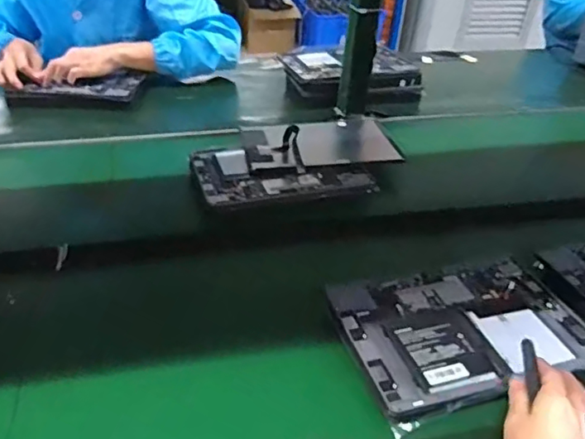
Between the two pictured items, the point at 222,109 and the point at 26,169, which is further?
the point at 222,109

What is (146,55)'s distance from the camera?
109.3 cm

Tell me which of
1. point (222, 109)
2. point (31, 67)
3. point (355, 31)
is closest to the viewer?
point (355, 31)

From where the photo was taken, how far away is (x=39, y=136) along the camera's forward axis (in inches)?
37.62

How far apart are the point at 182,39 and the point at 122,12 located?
186 mm

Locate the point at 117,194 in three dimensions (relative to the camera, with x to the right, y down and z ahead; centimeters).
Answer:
(-28.2, -4.1, 85.8)

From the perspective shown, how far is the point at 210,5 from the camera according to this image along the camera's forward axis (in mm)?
1140

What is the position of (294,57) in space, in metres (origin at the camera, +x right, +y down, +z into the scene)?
(0.002, -0.335, 1.133)

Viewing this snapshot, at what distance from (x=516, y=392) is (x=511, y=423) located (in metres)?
0.040

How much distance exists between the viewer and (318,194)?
79.9 cm

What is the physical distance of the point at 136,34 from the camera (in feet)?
3.952

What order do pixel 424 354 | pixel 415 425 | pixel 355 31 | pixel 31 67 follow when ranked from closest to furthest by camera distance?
1. pixel 415 425
2. pixel 424 354
3. pixel 355 31
4. pixel 31 67

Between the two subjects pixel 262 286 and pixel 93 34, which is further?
pixel 93 34

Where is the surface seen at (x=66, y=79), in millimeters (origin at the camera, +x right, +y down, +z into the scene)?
(-443, -273, 1037)

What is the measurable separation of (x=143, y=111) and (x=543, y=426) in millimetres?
846

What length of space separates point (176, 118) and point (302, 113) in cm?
25.0

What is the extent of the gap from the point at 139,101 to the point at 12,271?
1.609 ft

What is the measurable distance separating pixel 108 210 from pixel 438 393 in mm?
580

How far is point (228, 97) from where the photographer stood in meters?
1.224

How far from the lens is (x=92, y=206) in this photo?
0.853 metres

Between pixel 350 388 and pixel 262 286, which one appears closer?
pixel 350 388

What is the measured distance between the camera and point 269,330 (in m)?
0.888

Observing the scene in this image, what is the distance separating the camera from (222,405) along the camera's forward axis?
0.534 metres
